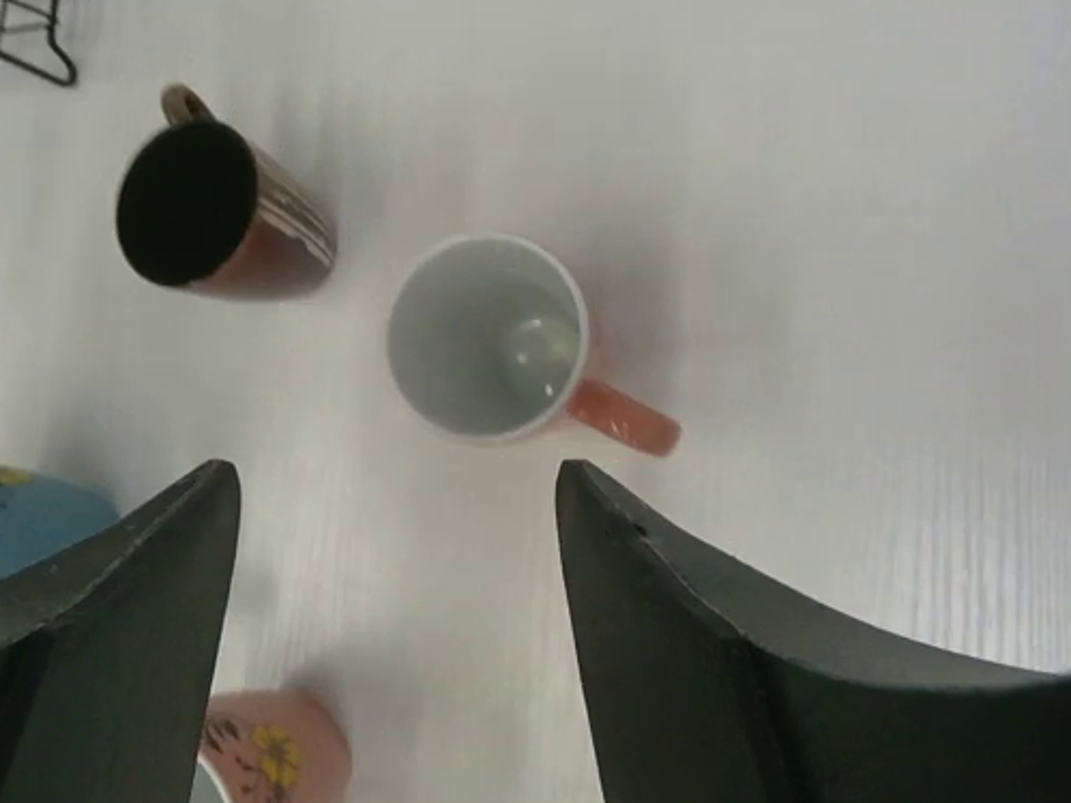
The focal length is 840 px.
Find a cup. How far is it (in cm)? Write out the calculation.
Location: (213, 220)
Opposite edges: (135, 157), (297, 295)
Apparent size = sqrt((297 - 135)^2 + (295 - 157)^2) = 213 px
True size ≈ 8.6 cm
Depth = focal length * true size / apparent size = 840 * 8.6 / 213 = 33.9 cm
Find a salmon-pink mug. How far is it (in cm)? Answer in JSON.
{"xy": [271, 782], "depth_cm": 28.2}
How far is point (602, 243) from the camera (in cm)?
34.3
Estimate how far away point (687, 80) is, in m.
0.337
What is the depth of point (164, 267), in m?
0.334
